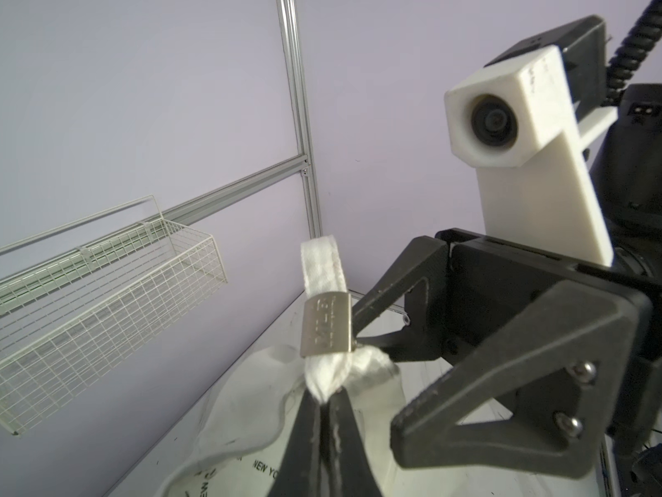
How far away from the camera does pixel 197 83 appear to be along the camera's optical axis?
509 millimetres

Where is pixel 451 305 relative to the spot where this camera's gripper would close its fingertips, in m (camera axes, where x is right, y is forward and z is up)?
(0.069, 0.062, 0.019)

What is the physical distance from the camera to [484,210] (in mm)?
142

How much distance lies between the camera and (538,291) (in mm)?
113

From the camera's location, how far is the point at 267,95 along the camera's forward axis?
653 millimetres

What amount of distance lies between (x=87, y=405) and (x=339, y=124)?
0.74 metres

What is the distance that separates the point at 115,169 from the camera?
0.42m

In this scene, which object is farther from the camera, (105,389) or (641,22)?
(105,389)

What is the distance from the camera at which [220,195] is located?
0.58 meters

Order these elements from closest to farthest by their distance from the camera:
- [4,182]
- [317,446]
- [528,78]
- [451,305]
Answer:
1. [317,446]
2. [528,78]
3. [451,305]
4. [4,182]

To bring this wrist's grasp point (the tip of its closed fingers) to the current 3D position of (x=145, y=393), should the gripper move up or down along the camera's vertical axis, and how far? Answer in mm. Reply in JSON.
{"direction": "down", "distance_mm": 215}

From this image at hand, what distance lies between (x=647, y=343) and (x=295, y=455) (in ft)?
0.41

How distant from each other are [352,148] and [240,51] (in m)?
0.32

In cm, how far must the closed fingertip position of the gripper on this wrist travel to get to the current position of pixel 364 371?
2.5

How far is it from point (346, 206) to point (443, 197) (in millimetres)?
273

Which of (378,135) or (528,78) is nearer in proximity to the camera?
(528,78)

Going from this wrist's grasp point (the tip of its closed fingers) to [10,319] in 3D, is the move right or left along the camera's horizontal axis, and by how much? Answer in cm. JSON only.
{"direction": "left", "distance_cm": 41.5}

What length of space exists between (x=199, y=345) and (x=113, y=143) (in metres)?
0.41

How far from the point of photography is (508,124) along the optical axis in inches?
4.02

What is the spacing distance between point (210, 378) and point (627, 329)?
75.0 centimetres

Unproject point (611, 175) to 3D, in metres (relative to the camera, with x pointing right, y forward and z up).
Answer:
(0.145, 0.145, 0.035)

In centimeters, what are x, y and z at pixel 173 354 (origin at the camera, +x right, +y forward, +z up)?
(-32.8, 57.9, -20.6)

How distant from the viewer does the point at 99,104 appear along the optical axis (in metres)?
0.39

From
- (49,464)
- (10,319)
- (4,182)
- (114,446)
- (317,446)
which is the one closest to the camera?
(317,446)

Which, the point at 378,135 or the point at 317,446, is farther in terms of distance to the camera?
the point at 378,135

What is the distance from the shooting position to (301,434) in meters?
0.07

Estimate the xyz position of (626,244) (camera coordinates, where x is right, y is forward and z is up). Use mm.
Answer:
(153, 146, 2)
